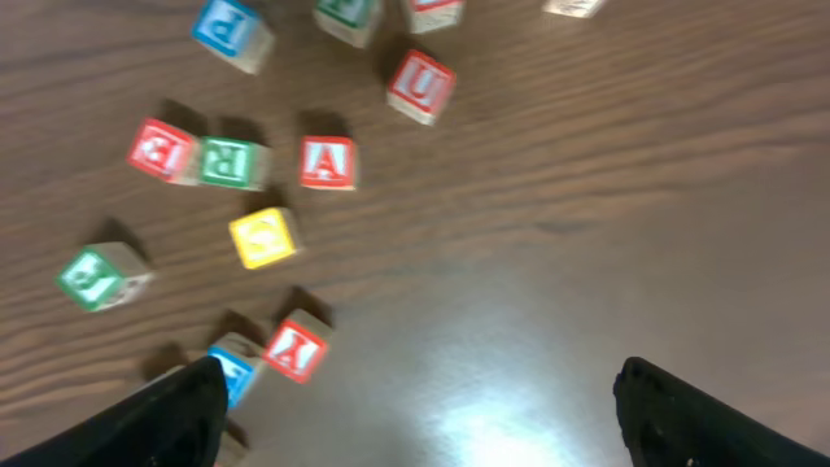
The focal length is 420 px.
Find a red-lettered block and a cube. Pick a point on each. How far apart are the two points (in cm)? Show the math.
Red-lettered block: pixel (165, 147), depth ≈ 24.6 cm
Cube: pixel (105, 278), depth ≈ 24.8 cm
Offset across the image ≈ 8.6 cm
Depth offset = 24.8 - 24.6 = 0.2 cm
Distance = √(offset across the image² + depth offset²) = √(8.6² + 0.2²) = 8.6 cm
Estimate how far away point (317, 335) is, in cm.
25.8
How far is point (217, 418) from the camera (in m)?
0.093
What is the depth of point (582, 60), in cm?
28.3
